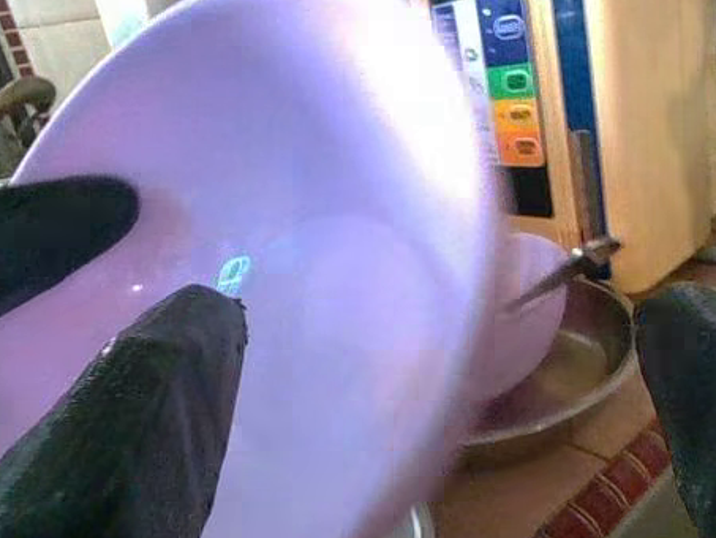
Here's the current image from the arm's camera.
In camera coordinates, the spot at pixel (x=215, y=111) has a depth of 18.0 cm.
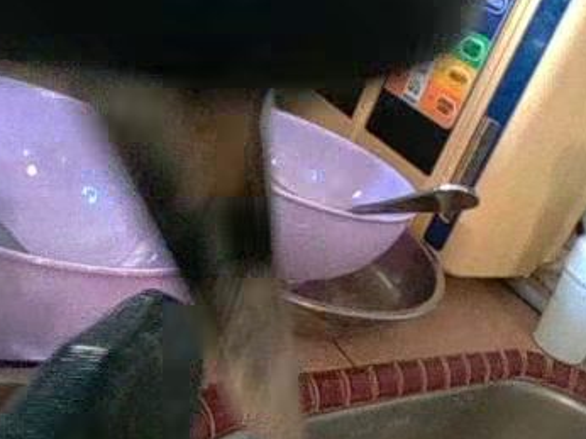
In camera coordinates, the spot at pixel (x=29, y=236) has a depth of 28.7 cm.
